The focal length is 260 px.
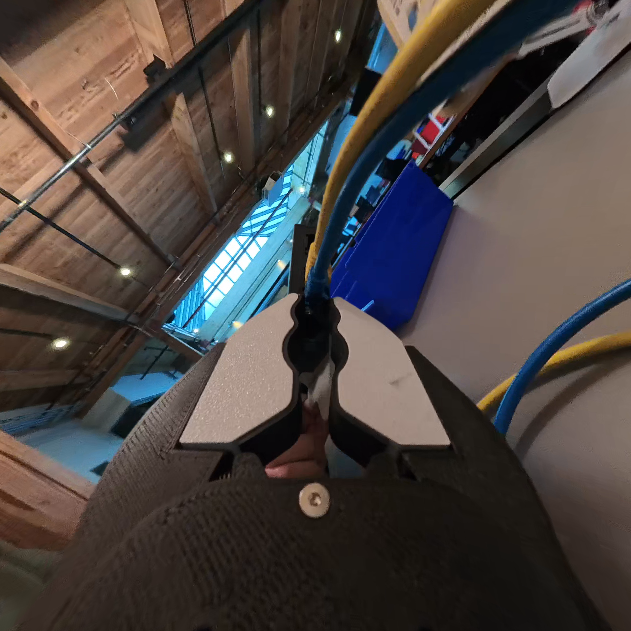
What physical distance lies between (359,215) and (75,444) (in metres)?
5.326

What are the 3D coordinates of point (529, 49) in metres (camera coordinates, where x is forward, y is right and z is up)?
(0.304, 0.246, 0.306)

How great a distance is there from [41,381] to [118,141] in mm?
3357

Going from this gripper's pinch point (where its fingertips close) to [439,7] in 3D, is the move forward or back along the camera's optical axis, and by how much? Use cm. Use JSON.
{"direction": "back", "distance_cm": 10.1}

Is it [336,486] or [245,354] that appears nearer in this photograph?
[336,486]

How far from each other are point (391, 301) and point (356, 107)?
1.919 m

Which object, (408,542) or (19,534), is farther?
(19,534)

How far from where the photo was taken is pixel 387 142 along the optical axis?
6.7 cm

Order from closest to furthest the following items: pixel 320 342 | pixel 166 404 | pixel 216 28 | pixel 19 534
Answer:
1. pixel 166 404
2. pixel 320 342
3. pixel 19 534
4. pixel 216 28

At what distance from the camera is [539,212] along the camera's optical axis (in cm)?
21.6

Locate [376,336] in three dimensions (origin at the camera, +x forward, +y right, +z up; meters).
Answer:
(0.099, 0.023, -0.008)

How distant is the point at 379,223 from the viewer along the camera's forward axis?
1.138ft

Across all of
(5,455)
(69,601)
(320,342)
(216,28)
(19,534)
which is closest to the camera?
(69,601)

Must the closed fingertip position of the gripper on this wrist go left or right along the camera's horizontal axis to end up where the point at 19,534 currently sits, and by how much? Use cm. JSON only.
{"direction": "left", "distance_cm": 59.6}

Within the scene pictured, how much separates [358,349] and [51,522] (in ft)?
2.780

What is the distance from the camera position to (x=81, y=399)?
4529 mm

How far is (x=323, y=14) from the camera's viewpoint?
4504 mm

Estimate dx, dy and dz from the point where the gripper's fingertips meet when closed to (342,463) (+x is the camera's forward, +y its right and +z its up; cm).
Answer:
(10.8, 2.6, -14.9)

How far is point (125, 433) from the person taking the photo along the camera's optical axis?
486.0 centimetres

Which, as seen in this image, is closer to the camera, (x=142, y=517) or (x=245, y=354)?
(x=142, y=517)

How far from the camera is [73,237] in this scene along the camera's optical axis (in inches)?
117.73

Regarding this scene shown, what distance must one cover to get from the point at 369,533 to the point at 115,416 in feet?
20.238

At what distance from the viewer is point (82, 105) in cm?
238.8

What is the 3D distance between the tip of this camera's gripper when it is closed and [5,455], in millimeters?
935

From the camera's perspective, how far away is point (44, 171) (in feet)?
7.990

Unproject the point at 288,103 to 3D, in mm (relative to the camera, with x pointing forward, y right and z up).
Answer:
(4977, -516, 3988)

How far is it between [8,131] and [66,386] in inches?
142.19
